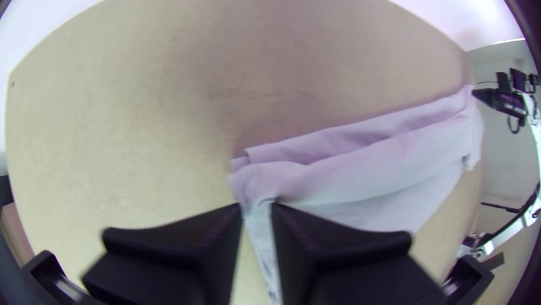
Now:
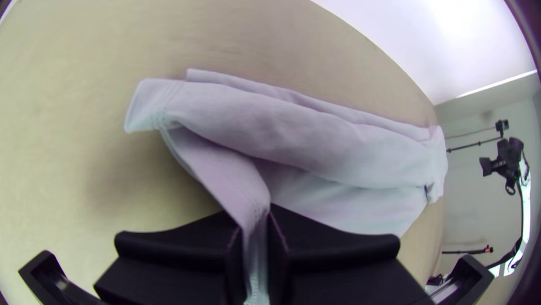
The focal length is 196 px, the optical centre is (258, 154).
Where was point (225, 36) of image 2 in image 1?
[259, 78]
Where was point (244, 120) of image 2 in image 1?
[296, 172]
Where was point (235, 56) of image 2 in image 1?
[276, 99]
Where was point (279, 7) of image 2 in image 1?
[302, 10]
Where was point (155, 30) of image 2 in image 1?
[189, 95]
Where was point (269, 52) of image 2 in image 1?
[305, 81]
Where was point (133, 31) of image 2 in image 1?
[167, 103]
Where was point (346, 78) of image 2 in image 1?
[381, 75]
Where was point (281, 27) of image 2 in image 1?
[311, 41]
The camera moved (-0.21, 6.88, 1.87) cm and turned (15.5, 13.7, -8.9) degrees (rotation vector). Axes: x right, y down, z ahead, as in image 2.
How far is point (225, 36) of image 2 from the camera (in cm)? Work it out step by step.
Same point in image 1: (259, 78)
Lens distortion: too large to triangulate
Estimated depth ≈ 12.5 cm
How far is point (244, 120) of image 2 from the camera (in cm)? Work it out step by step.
Same point in image 1: (296, 172)
Lens distortion: small
Without the rotation = (296, 172) rotated by (-15.5, -13.7, 8.9) degrees = (242, 230)
Disparity in y = 230 - 120 = 110 px
Pixels from centre = 230 - 154 = 76 px
Depth = (focal length × move down - pixels from centre × move ahead) / disparity = (196 × 6.88 - 76 × 1.87) / 110 = (1348.48 - 142.12) / 110 = 1206.36 / 110 = 11.0 cm
